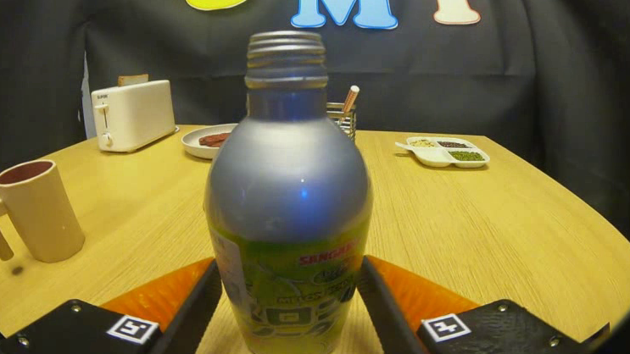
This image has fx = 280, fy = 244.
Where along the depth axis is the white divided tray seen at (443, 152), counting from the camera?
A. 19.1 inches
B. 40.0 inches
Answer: A
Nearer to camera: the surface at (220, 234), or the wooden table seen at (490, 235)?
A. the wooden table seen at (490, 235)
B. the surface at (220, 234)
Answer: B
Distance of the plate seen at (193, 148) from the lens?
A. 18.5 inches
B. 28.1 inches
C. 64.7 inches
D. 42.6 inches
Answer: A
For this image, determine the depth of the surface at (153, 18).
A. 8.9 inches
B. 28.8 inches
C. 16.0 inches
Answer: B
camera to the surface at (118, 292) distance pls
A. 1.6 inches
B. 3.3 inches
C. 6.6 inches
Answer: C
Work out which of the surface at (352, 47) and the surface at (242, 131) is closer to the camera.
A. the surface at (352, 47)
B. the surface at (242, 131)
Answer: B
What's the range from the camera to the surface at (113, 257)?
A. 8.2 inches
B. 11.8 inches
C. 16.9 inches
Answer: A
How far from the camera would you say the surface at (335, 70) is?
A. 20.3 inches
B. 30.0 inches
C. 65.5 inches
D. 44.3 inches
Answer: B
